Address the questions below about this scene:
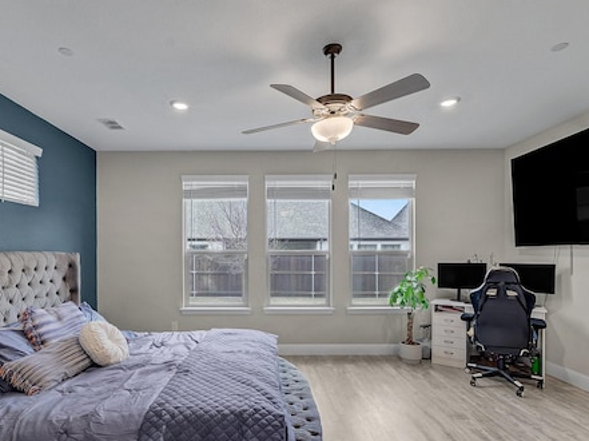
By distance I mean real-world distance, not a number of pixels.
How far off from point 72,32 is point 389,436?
11.3 feet

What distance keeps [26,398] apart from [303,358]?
3326 mm

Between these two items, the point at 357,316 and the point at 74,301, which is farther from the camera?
the point at 357,316

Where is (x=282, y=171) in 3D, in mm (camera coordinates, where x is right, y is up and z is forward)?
(-185, 604, 4816)

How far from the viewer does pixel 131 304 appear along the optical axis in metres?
4.47

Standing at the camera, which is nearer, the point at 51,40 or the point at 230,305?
the point at 51,40

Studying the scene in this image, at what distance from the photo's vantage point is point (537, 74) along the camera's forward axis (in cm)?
304

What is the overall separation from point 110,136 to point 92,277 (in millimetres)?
1739

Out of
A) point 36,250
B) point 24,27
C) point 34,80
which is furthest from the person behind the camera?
point 36,250

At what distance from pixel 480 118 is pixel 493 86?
76 cm

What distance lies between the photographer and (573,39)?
8.50 ft

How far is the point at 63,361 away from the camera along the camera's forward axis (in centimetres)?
199

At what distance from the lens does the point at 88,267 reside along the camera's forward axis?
4250 mm

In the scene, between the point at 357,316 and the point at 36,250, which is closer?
the point at 36,250

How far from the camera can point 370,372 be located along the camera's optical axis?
4.09 metres

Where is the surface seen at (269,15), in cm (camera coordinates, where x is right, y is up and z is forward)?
(-16, 112, 214)

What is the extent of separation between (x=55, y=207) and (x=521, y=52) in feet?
13.8

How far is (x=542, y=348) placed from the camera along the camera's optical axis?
3912mm

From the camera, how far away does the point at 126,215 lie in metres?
4.56

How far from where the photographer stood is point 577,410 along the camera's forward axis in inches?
129

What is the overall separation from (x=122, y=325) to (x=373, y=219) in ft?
11.6

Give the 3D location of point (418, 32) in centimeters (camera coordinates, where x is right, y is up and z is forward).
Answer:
(72, 111, 240)

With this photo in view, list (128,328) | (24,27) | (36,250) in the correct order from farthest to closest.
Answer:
(128,328), (36,250), (24,27)
